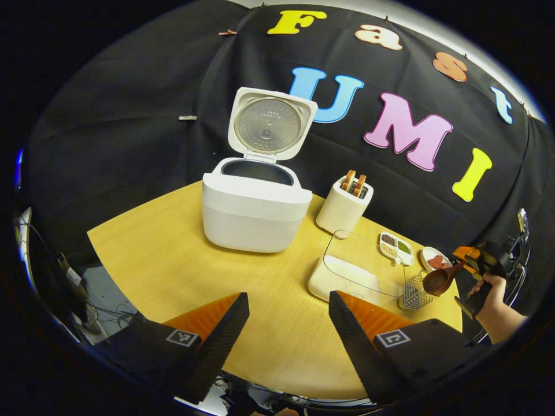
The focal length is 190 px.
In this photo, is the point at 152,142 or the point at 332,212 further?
the point at 152,142

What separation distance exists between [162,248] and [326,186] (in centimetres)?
71.9

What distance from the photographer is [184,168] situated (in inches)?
39.12

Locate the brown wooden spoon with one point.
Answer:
[437,281]

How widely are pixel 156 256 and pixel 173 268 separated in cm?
5.6

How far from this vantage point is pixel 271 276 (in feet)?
1.34

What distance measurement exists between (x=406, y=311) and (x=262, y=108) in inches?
30.45

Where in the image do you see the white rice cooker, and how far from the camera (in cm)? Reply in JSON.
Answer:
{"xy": [256, 208], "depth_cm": 34.6}

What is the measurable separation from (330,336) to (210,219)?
38.2 centimetres

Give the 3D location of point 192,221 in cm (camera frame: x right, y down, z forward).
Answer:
(-24.7, 4.3, 49.8)

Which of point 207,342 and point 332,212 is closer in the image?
point 207,342

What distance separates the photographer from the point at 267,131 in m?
0.53

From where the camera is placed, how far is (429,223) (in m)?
0.67

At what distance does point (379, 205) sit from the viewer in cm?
76.2

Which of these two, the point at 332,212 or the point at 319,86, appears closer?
the point at 332,212

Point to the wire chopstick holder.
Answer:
(415,296)

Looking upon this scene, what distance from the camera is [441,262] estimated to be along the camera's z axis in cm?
51.8

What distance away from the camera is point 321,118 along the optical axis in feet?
2.34

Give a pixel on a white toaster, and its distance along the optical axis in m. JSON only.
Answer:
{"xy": [344, 205], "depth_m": 0.523}

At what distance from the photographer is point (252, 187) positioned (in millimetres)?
348

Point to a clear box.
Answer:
[358,268]

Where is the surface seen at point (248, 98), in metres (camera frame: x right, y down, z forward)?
(-0.086, -0.357, 0.441)
